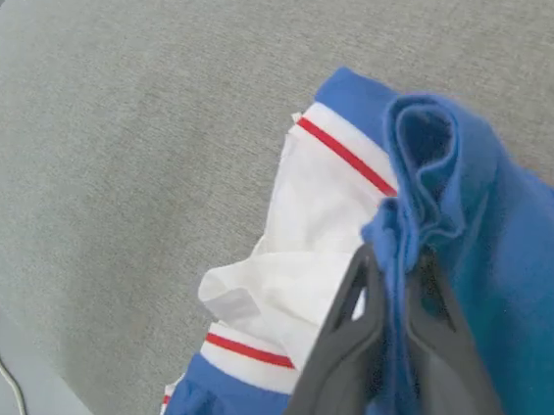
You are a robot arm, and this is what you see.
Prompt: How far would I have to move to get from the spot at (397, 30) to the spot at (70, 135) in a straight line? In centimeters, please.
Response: 25.1 centimeters

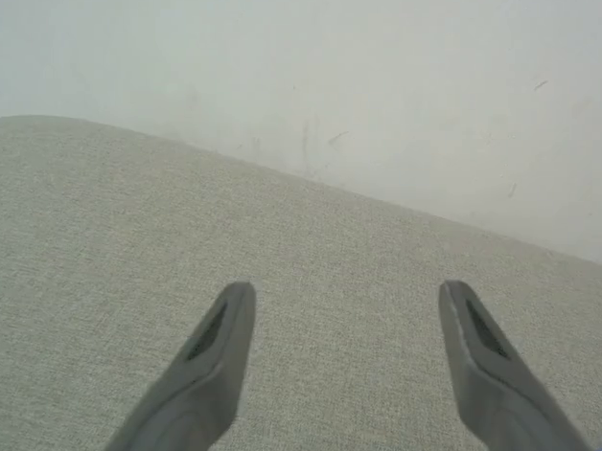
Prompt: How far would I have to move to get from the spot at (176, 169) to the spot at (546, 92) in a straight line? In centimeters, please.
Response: 39.6 centimeters

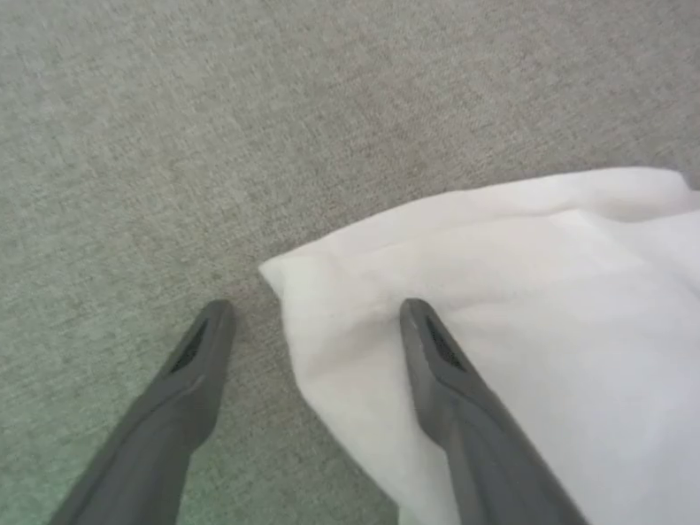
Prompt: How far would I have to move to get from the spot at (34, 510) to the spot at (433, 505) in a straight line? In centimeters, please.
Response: 8.4 centimeters

